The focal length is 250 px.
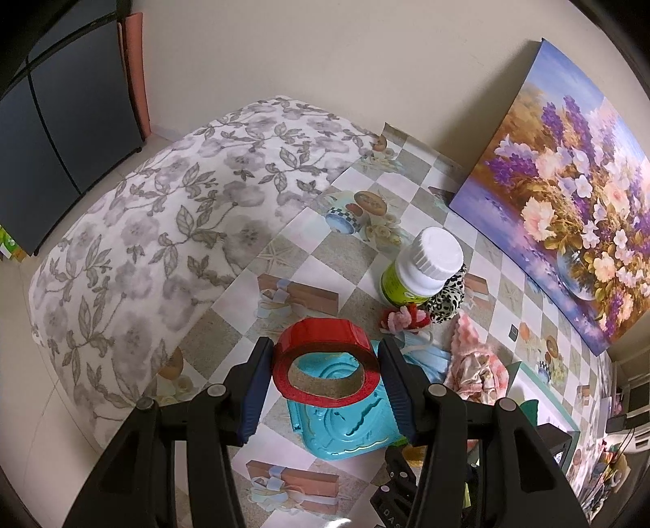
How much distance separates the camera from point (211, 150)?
14.29 inches

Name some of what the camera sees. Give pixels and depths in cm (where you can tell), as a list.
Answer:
- floral cushion [163,228]: 28.2 cm
- red tape roll [325,358]
- teal plastic toy [345,418]: 14.7 cm
- flower painting [569,175]

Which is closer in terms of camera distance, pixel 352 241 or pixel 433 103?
pixel 352 241

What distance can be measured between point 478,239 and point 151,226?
0.52m

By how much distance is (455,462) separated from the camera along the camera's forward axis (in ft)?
0.14

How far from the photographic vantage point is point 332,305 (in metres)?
0.28

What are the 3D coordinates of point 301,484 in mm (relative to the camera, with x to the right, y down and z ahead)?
(-22, 204, 184)

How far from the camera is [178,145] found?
0.36 metres

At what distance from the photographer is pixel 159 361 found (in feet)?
0.70

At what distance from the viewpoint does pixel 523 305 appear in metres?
0.33

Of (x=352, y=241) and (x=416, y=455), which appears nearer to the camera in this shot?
(x=416, y=455)

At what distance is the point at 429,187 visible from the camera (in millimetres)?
409

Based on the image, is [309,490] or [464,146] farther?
[464,146]

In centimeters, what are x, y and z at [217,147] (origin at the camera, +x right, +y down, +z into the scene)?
(-18.9, -23.3, 36.8)

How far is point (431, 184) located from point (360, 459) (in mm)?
451

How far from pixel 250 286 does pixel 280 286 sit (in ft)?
0.11

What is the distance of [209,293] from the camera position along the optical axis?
25.7 centimetres

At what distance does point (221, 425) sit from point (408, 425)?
5.9 centimetres
